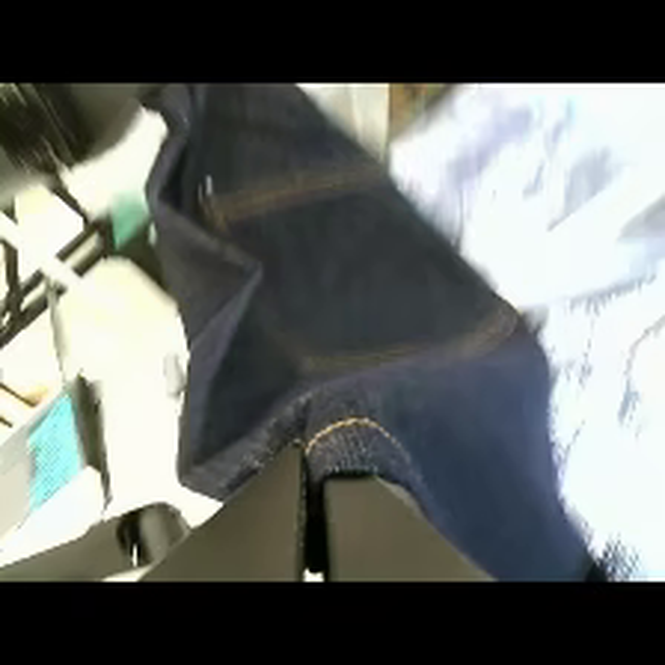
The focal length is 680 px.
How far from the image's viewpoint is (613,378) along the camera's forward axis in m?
0.599

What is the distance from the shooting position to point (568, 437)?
0.590 meters

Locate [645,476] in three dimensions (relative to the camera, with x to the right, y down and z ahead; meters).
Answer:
(0.285, 0.086, 0.548)

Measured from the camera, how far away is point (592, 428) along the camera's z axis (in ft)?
1.913

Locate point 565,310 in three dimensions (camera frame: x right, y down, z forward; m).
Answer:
(0.266, -0.057, 0.657)

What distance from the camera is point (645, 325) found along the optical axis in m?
0.601

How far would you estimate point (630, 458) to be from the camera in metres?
0.560

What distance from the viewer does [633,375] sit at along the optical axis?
1.935 ft

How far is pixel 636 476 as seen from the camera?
55.1 cm

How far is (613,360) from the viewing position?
60.7 centimetres

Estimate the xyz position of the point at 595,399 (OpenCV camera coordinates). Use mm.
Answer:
(269, 27, 601)

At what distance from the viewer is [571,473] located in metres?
0.571

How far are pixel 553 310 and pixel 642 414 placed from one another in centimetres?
13.9
